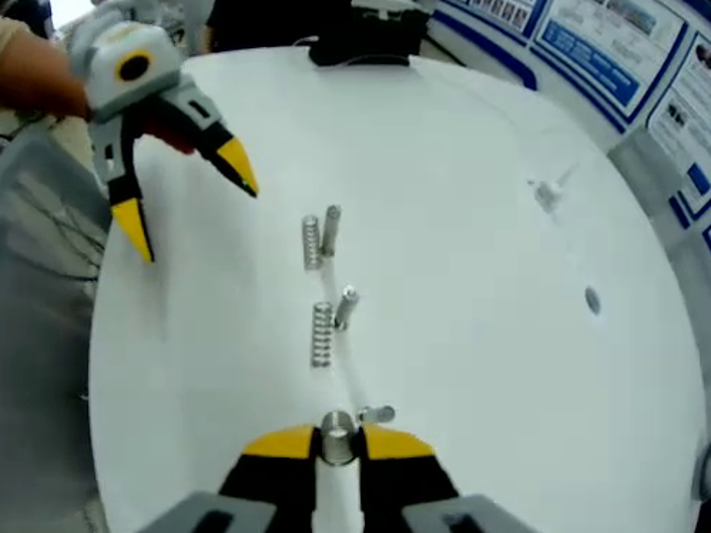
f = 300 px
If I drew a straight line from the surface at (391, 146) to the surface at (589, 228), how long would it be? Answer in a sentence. It comes to 0.375 m.
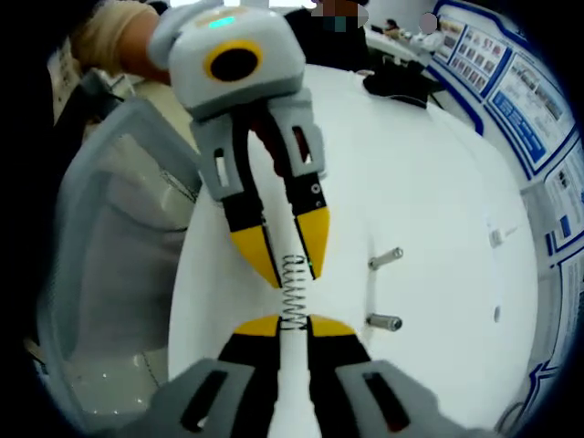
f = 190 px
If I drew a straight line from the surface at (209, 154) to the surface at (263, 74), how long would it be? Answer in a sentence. It comes to 0.061 m.
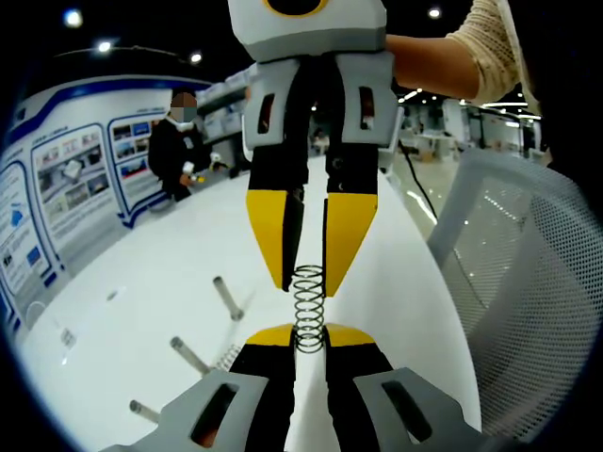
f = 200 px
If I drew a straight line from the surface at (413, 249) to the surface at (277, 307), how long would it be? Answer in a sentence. It comes to 0.210 m.
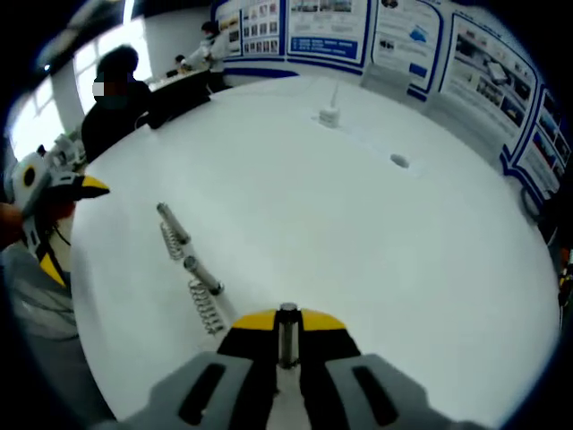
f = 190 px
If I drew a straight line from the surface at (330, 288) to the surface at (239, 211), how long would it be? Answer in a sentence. It comes to 0.132 m.
